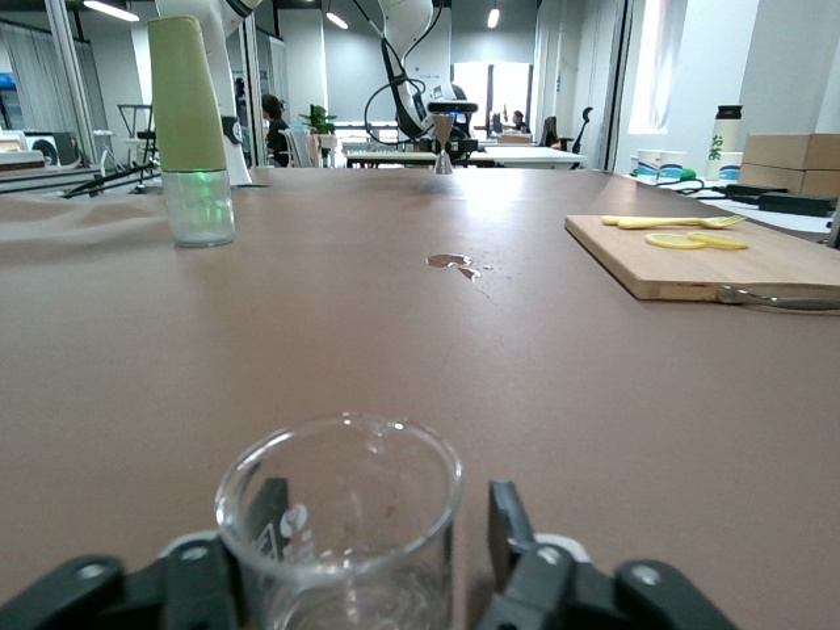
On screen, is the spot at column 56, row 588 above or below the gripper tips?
below
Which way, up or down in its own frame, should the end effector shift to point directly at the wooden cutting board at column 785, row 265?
up
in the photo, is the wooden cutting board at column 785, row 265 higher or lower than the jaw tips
higher
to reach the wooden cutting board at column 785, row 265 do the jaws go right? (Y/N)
Y
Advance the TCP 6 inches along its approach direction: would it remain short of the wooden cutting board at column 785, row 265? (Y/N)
Y
